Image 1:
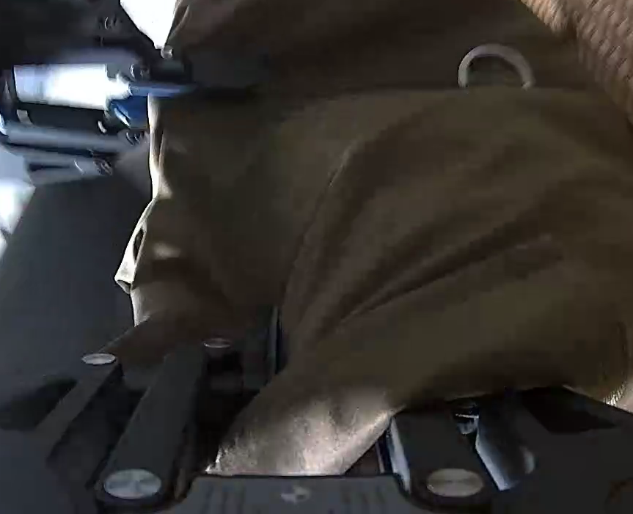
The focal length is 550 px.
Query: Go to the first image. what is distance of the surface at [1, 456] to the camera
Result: 0.060 m
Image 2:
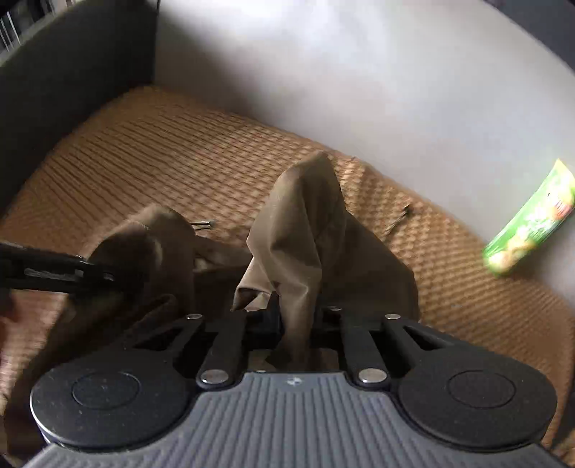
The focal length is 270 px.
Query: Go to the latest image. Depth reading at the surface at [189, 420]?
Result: 0.046 m
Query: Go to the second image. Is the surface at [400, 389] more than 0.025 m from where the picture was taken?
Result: yes
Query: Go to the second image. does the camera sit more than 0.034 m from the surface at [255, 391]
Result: yes
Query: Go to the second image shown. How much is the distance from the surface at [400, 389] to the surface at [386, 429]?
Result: 0.012 m
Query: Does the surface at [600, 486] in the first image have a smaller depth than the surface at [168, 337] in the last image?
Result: yes
